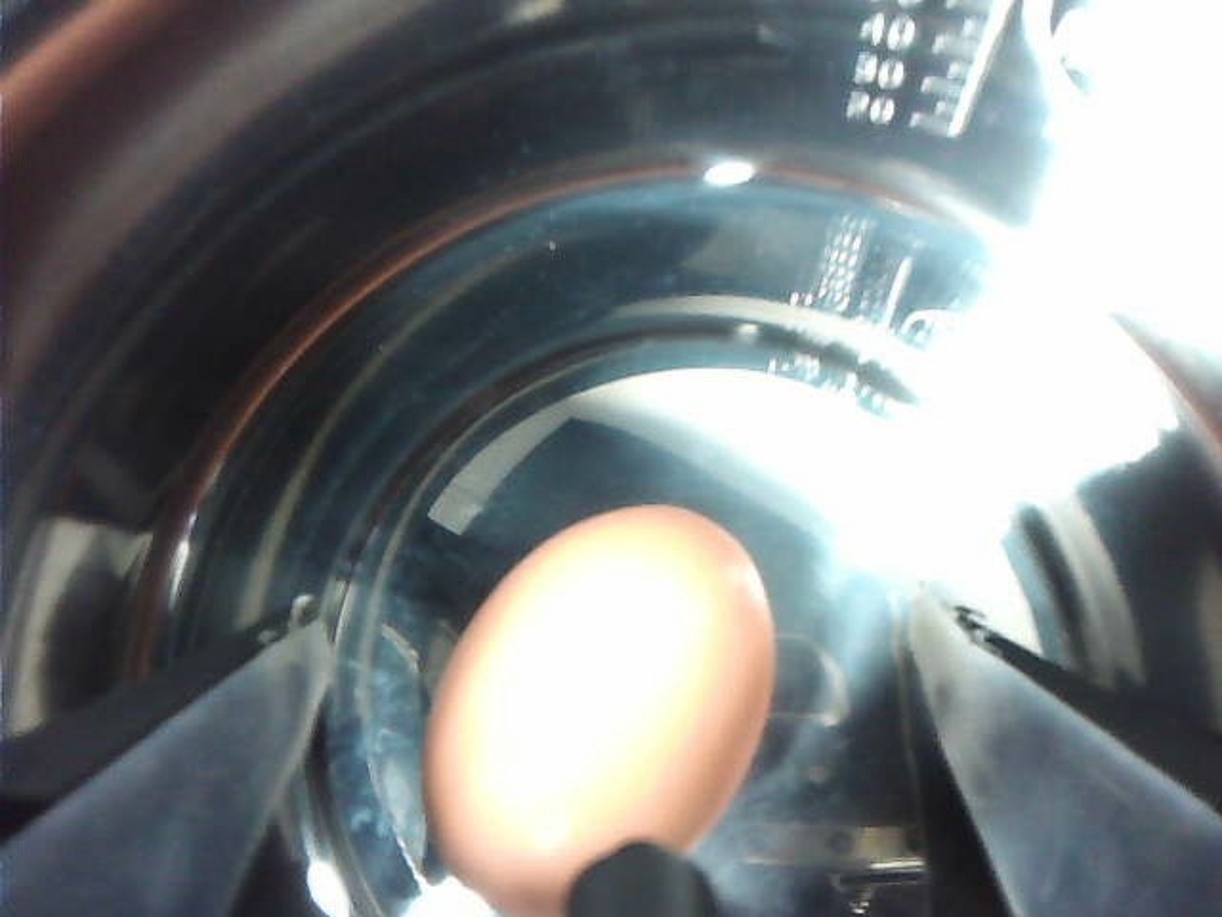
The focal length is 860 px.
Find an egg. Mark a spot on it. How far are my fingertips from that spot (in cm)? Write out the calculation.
Where the fingertips would meet: pixel (625, 622), depth ≈ 13.4 cm
Egg: pixel (604, 688), depth ≈ 9.5 cm
Ahead = object depth - fingertip depth = 9.5 - 13.4 = -3.9 cm
Right of the fingertips ≈ -0.2 cm
Down from the fingertips ≈ 0.0 cm
Distance = √(ahead² + right² + down²) = √((-3.9)² + (-0.2)² + 0.0²) = 3.9 cm
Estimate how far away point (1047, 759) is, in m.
0.084
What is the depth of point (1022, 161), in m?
0.121
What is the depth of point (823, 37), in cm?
10.7
